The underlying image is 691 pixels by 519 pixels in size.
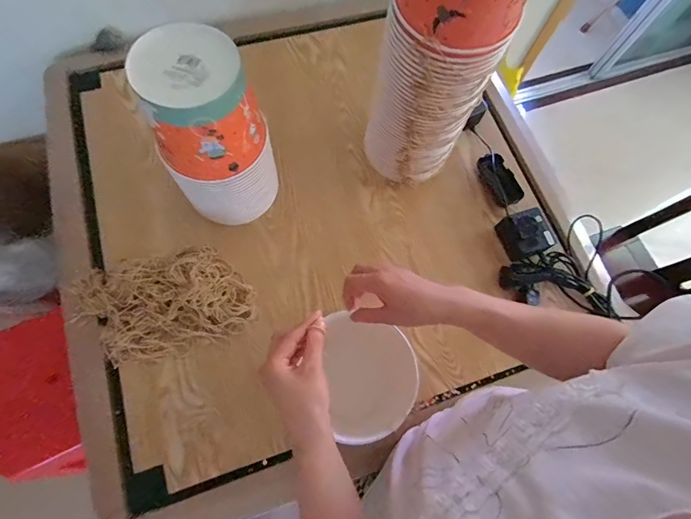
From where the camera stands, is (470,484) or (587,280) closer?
(470,484)

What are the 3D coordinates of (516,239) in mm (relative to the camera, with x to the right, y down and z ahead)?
(305, -36, 666)

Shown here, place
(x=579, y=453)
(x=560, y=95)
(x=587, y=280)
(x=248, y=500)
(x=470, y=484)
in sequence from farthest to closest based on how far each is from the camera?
1. (x=560, y=95)
2. (x=587, y=280)
3. (x=248, y=500)
4. (x=470, y=484)
5. (x=579, y=453)

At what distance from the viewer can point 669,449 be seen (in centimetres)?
22.6

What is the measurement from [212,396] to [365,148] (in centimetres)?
52.3

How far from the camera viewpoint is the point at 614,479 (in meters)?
0.230

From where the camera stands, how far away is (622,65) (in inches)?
74.15

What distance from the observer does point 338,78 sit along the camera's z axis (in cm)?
80.7

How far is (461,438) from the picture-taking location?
1.269 feet

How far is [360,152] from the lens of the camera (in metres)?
0.744

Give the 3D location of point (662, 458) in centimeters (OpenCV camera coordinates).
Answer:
(19.0, 11.9, 22.5)

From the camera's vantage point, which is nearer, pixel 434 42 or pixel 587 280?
pixel 434 42

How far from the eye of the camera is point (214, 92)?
44.0 centimetres

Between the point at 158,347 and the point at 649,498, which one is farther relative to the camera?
the point at 158,347

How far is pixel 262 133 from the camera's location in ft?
1.780

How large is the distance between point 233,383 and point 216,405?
0.040 meters

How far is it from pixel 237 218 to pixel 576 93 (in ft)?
6.422

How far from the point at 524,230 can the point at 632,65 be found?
1.851 m

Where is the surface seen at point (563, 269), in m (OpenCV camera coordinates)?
(0.386, 0.017, 0.662)

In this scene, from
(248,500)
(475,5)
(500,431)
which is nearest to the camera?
(500,431)

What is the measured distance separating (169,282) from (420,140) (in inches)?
17.90

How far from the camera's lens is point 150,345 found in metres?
0.581

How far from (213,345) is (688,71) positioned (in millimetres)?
2550
